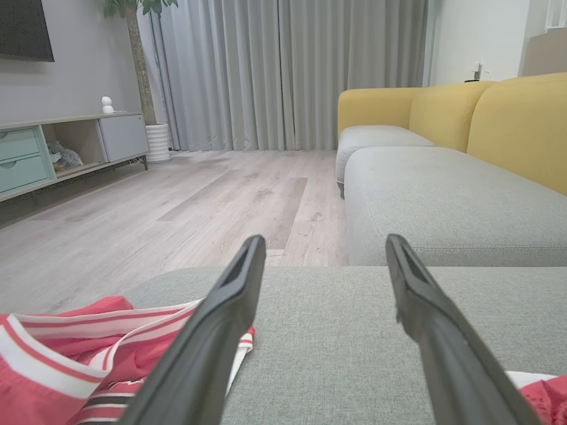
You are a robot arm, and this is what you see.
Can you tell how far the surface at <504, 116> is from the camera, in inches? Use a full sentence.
The surface at <504, 116> sits 44 inches from the camera.
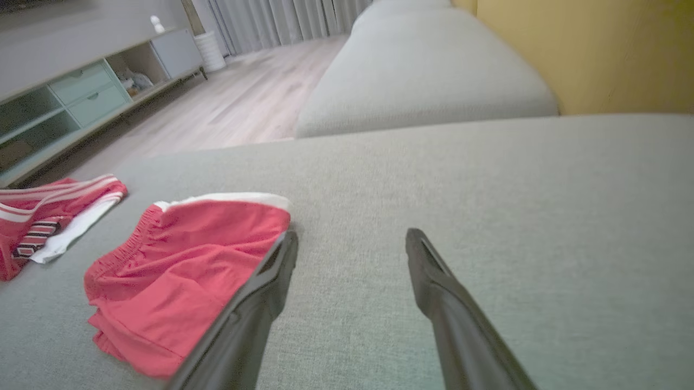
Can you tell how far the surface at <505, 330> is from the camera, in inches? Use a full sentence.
The surface at <505, 330> sits 7 inches from the camera.
